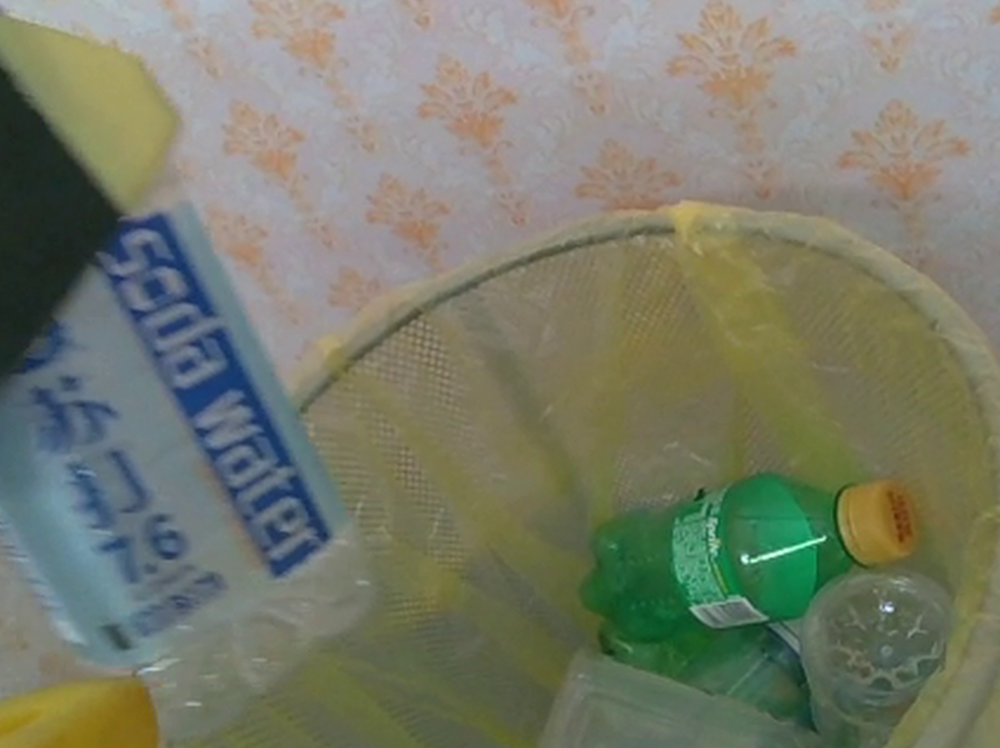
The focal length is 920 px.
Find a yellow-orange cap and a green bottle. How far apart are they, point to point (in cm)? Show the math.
Yellow-orange cap: pixel (878, 513), depth ≈ 33.9 cm
Green bottle: pixel (742, 556), depth ≈ 36.6 cm
Offset in the image plane ≈ 5.1 cm
Depth offset = 36.6 − 33.9 = 2.7 cm
Straight-line distance = √(offset in the image plane² + depth offset²) = √(5.1² + 2.7²) = 5.8 cm
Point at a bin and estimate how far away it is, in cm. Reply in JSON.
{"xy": [605, 368], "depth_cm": 38.5}
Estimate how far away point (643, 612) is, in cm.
41.2
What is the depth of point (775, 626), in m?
0.405
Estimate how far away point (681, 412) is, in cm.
39.4
